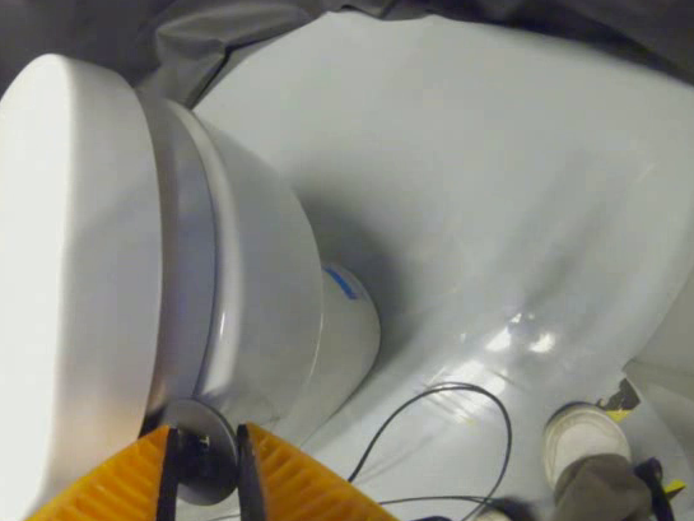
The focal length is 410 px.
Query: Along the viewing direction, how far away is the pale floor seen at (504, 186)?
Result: 52 cm
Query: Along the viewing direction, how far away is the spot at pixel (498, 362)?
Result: 48 cm
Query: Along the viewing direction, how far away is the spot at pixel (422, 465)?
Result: 47 cm
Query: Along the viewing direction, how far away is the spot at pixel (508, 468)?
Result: 42 cm
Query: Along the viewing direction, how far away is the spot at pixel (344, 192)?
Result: 63 cm
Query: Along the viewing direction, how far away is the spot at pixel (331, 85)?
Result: 68 cm
